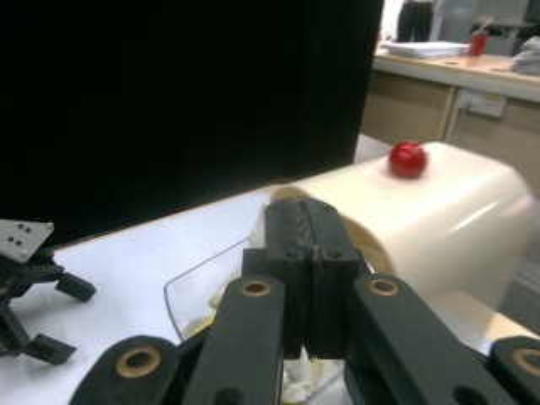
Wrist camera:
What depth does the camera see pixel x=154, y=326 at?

0.395m.

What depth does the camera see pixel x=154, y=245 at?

0.524m.

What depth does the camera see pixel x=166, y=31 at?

0.556m.

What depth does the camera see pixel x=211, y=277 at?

0.260m.

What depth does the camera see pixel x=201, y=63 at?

0.607m.

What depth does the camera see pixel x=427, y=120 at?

1.685m.

